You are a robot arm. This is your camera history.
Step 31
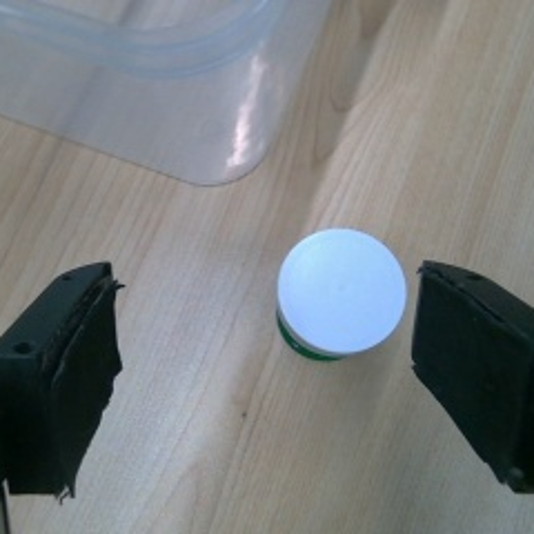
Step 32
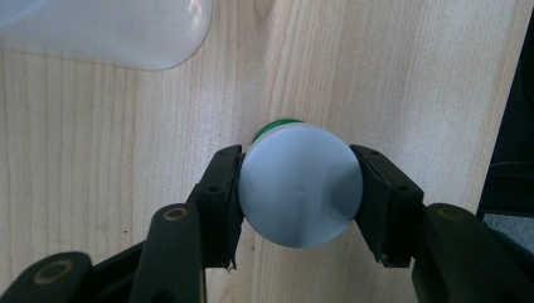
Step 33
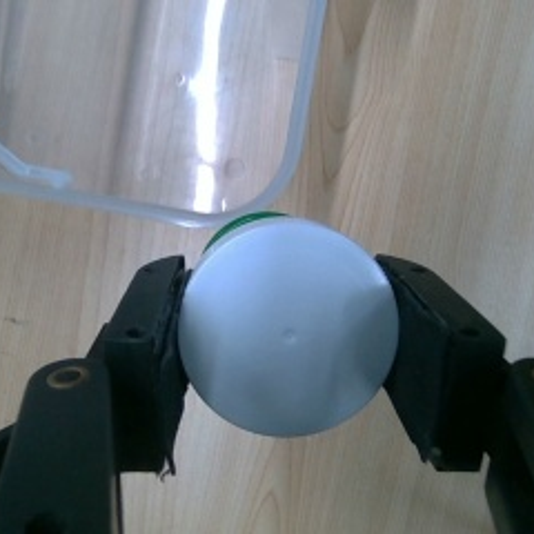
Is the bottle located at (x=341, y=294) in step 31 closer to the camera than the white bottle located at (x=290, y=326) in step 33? no
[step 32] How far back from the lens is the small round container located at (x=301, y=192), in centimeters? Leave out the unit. 8.5
